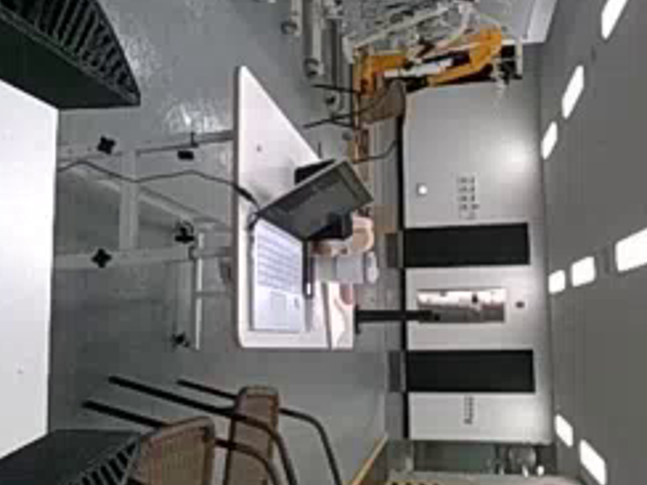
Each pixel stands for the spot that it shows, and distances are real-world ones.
Next, the distance between pixel x=165, y=409 and pixel x=245, y=72. A rough figure will do. Use a full sentence. -> The vector from pixel x=165, y=409 to pixel x=245, y=72 has a length of 1.5 m.
dist pixel x=178, y=287 to pixel x=269, y=197? A rough figure will do. Tell me briefly. -> Pixel x=178, y=287 and pixel x=269, y=197 are 1.1 m apart.
From where this photo was taken, how far away is pixel x=245, y=72? A rough figure will do. Tell me briefly. -> Pixel x=245, y=72 lies at roughly 1.3 m from the camera.
how far away is pixel x=534, y=25 from the camera in this shot
A rough figure will do. Tell me briefly. -> Judging by eye, pixel x=534, y=25 is 7.5 m from the camera.
